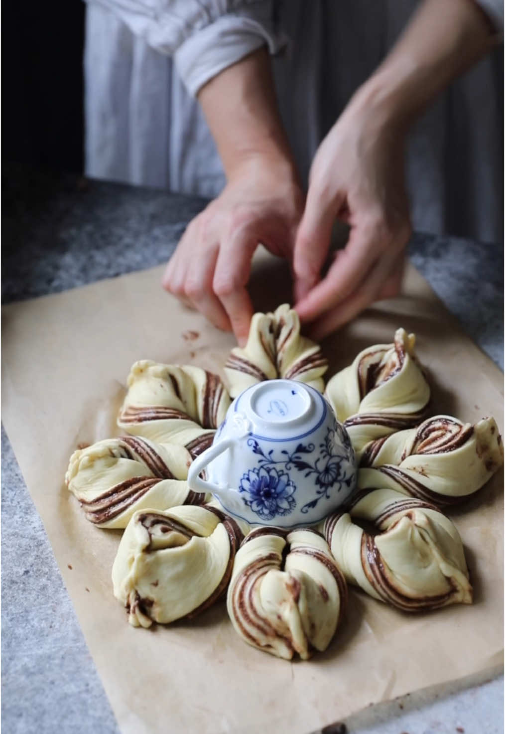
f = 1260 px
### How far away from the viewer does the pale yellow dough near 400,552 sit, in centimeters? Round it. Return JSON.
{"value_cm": 73}

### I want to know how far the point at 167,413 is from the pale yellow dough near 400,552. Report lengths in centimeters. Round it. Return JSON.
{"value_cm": 19}

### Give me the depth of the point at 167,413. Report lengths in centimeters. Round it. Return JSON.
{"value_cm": 84}

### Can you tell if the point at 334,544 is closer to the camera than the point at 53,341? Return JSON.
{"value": true}

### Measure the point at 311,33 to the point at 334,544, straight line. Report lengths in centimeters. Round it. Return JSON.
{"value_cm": 45}

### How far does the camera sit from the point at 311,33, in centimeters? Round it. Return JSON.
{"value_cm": 101}

